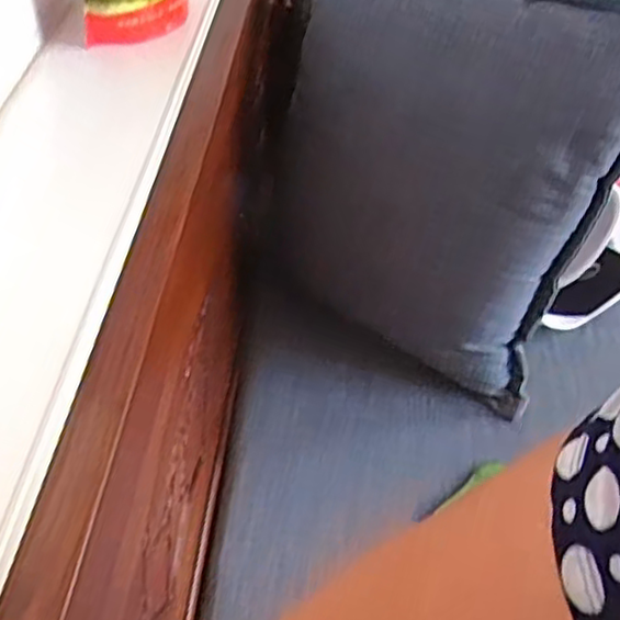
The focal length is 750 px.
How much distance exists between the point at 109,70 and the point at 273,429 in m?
0.485

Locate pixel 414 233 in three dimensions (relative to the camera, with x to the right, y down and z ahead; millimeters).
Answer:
(134, -98, 951)

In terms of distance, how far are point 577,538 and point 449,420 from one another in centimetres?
79.2

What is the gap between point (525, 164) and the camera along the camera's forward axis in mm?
809

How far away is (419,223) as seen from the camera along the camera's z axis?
0.939 m

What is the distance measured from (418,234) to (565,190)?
0.200m

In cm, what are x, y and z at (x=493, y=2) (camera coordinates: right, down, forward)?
(19.6, -32.9, 79.1)

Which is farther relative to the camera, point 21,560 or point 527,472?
point 21,560

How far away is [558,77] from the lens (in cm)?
77.6

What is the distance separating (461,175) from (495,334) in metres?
0.223

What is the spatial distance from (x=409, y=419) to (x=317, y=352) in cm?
15.6

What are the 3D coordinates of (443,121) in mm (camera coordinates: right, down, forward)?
(152, -213, 839)

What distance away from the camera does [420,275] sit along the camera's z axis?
967 millimetres

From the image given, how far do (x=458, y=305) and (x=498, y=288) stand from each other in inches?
2.20

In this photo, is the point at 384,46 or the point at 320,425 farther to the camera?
the point at 320,425

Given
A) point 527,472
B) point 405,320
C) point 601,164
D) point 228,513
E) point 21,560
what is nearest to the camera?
point 527,472

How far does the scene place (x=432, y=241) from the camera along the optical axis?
3.060ft

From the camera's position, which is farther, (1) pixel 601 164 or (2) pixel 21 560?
(1) pixel 601 164

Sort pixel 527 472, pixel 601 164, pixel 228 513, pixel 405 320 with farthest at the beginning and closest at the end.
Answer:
pixel 405 320 → pixel 228 513 → pixel 601 164 → pixel 527 472

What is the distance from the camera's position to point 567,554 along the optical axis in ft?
0.705

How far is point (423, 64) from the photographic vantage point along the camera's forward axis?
32.51 inches

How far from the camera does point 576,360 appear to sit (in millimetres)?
1087

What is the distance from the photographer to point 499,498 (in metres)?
0.264
